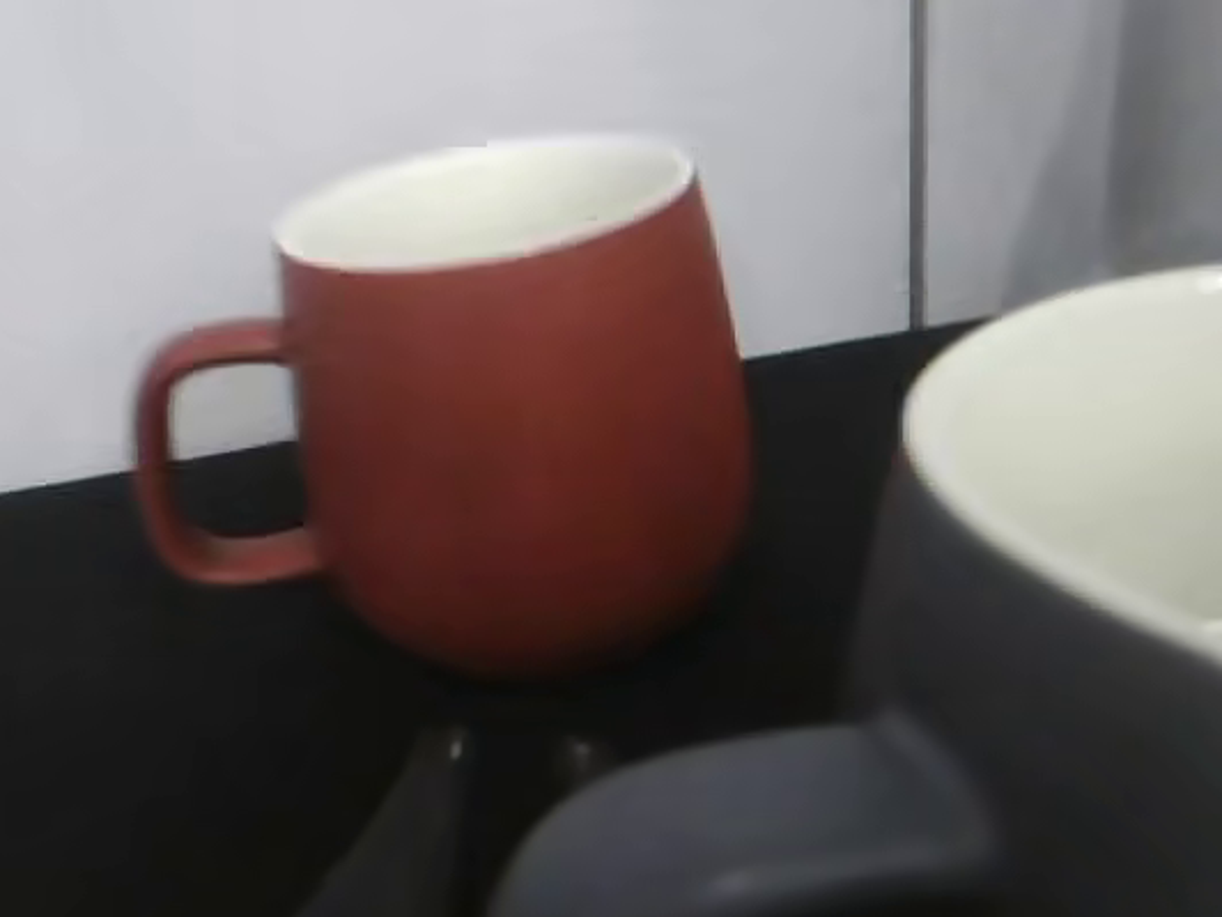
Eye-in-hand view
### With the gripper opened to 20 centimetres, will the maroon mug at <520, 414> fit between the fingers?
yes

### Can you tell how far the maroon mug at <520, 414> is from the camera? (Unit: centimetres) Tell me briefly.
The camera sees the maroon mug at <520, 414> at a depth of 17.8 centimetres.

